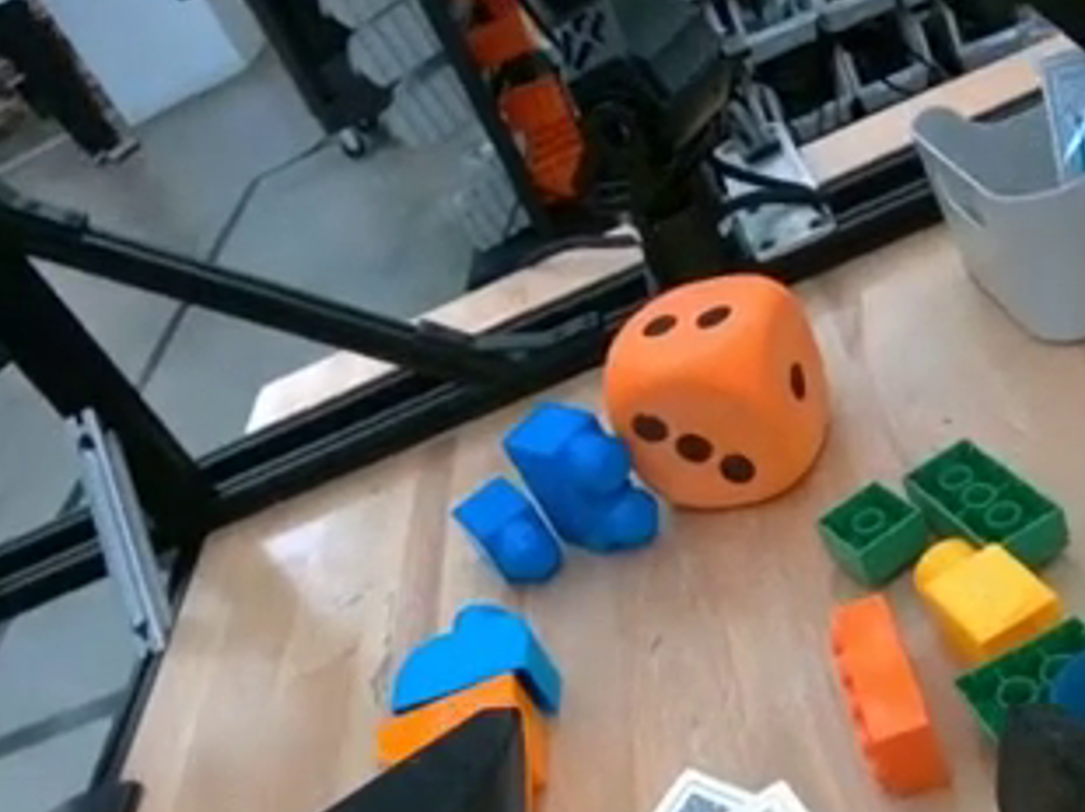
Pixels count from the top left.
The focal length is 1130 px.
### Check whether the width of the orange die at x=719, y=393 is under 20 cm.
Yes.

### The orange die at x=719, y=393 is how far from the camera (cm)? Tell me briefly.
Maybe 48.8 cm.

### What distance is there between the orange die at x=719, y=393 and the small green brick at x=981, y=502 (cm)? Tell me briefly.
It's about 12.3 cm.

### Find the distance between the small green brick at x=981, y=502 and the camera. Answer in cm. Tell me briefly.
It's roughly 42.8 cm from the lens.

